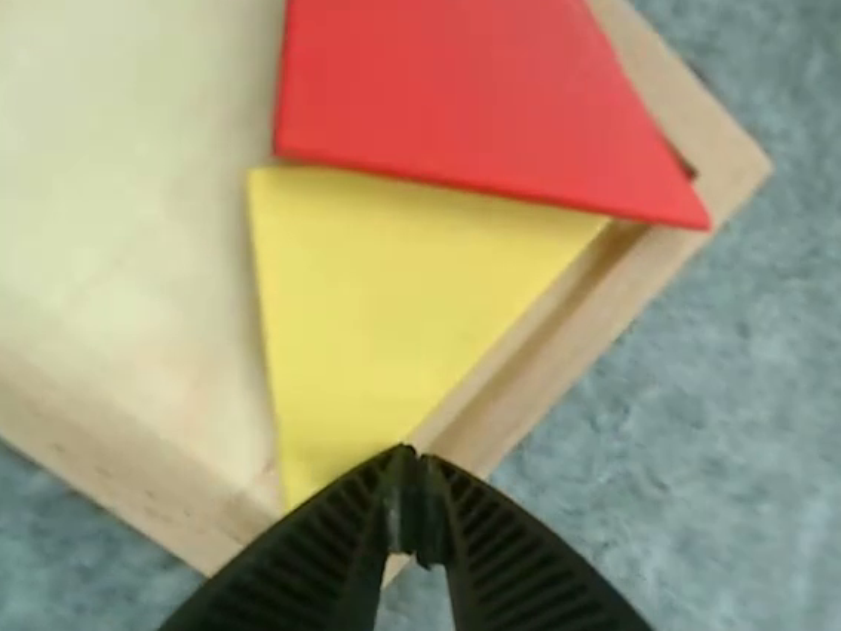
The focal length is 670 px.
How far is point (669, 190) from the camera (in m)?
0.109
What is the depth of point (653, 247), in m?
0.114
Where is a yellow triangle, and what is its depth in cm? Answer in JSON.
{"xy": [393, 279], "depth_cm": 11.2}
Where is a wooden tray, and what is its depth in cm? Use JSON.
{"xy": [116, 368], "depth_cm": 11.4}
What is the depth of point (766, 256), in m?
0.123
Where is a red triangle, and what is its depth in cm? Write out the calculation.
Position in the image: (490, 89)
Endpoints: (284, 46), (643, 110)
Apparent size = √((643 − 284)² + (110 − 46)²) = 365 px
Actual size ≈ 5.6 cm
Distance = focal length × actual size ÷ apparent size = 670 × 5.6 ÷ 365 = 10.3 cm
